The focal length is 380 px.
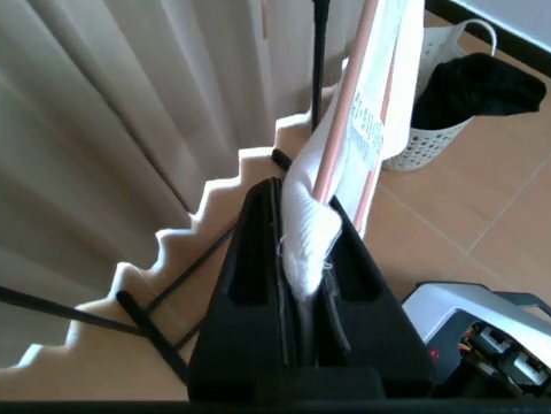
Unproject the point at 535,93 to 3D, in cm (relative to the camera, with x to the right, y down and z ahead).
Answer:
(68.8, -30.0, 101.0)

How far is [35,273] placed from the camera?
932mm

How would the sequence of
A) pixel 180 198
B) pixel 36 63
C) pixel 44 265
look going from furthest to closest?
pixel 180 198, pixel 44 265, pixel 36 63

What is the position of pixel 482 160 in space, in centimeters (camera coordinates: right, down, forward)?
(75.6, -17.0, 138.8)

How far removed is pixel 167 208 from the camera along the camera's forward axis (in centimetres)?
120.0

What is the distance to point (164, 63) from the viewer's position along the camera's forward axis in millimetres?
800

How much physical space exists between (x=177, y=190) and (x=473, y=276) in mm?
991

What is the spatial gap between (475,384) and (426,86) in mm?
859

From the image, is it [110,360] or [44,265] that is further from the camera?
[110,360]

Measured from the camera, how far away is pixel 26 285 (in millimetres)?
947

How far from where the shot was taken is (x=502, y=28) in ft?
5.028

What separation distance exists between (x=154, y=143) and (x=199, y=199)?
407 mm

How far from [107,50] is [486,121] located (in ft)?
4.454

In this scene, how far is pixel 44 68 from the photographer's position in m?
0.601

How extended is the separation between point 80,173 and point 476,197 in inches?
49.51

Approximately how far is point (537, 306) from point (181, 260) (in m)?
1.064

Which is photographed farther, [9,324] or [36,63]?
[9,324]

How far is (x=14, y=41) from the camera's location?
0.535m

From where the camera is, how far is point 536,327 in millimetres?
897

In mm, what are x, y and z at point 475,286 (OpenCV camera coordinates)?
(510, 204, 967)

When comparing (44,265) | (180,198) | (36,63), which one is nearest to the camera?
(36,63)

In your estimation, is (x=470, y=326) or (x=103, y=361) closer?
(x=470, y=326)

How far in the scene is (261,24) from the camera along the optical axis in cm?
91.7
